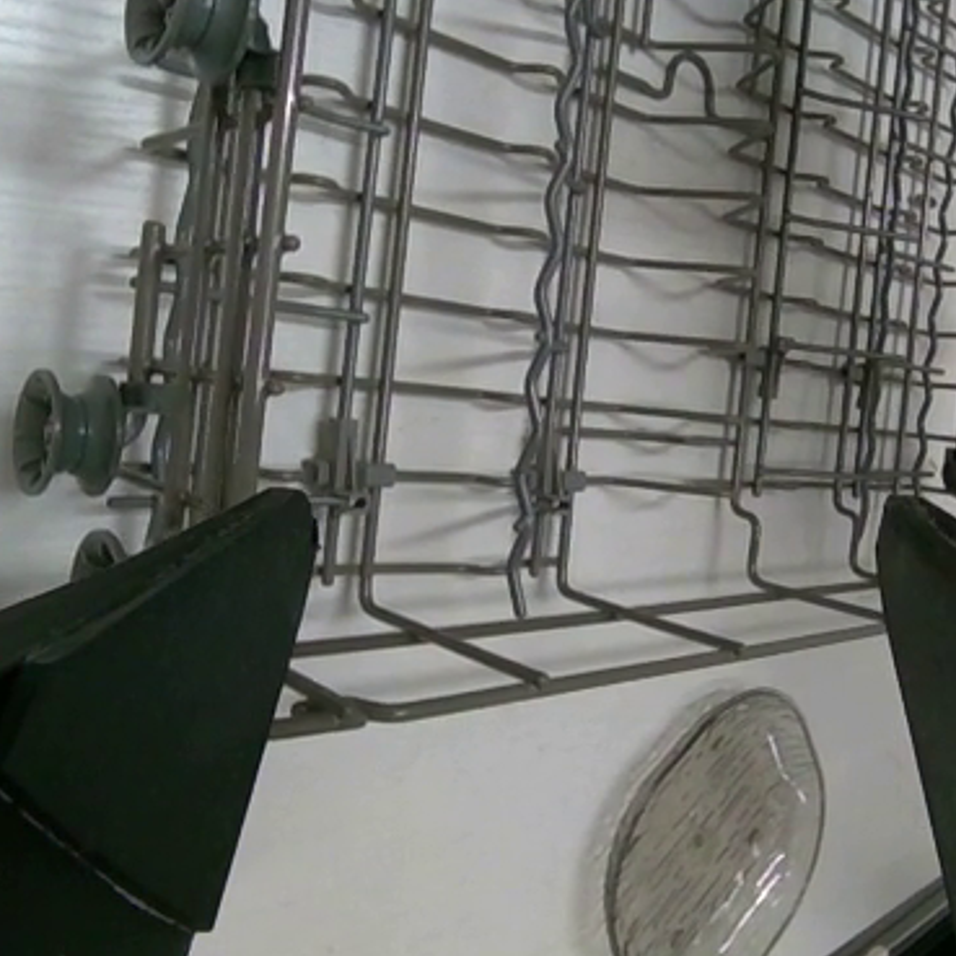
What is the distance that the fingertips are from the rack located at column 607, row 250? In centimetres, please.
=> 26.1
